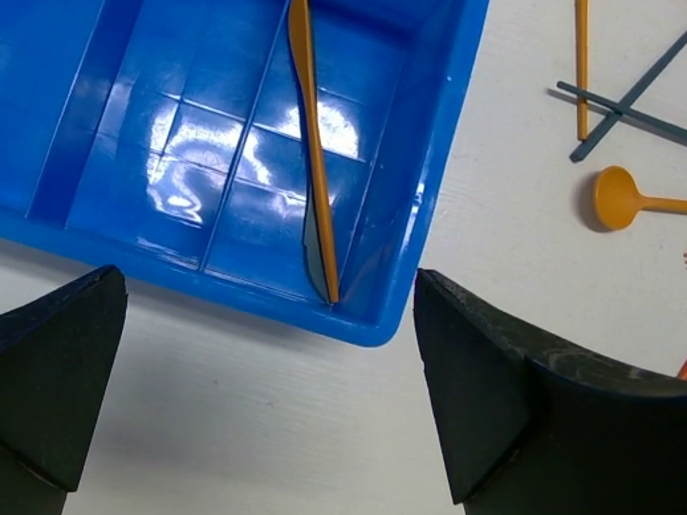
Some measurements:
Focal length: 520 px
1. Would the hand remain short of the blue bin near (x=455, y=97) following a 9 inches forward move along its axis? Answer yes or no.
No
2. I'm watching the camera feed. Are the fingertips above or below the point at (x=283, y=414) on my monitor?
Above
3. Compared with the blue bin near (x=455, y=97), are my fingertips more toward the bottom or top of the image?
Bottom
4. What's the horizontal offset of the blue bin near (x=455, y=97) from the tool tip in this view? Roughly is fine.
Right by 3 inches
